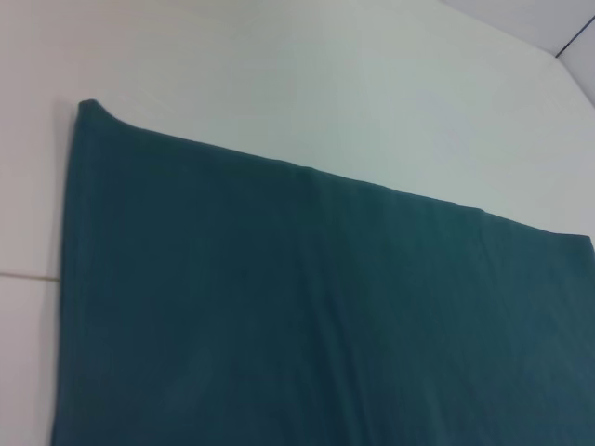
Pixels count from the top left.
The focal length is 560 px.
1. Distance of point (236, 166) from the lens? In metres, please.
0.422 metres
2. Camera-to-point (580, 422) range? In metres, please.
0.431 metres
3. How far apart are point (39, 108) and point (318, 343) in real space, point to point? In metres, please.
0.236 metres
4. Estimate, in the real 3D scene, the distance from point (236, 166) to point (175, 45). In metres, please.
0.139 metres
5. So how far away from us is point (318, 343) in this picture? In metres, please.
0.359 metres
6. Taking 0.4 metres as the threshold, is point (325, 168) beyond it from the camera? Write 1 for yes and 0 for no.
1
